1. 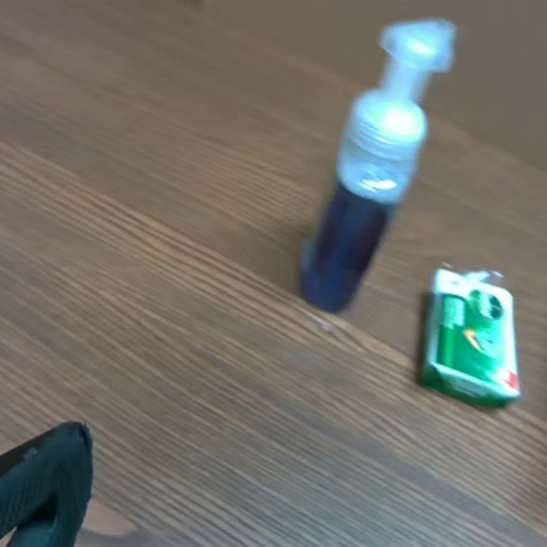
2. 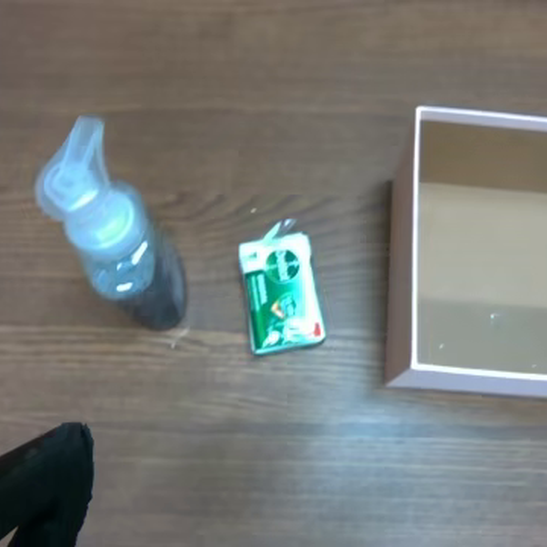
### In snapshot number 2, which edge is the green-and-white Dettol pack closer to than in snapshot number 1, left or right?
left

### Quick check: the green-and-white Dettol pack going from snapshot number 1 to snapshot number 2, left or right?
left

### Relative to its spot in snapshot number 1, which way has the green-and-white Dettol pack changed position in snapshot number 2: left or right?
left

